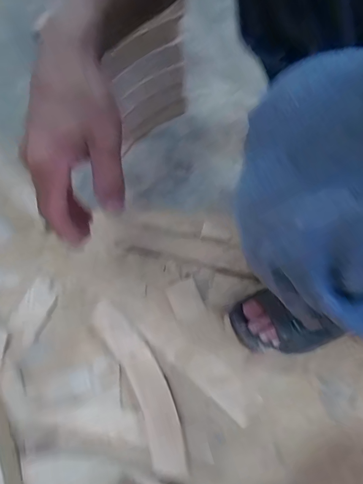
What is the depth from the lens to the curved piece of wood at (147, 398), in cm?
47.0
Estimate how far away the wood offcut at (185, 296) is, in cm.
52.8
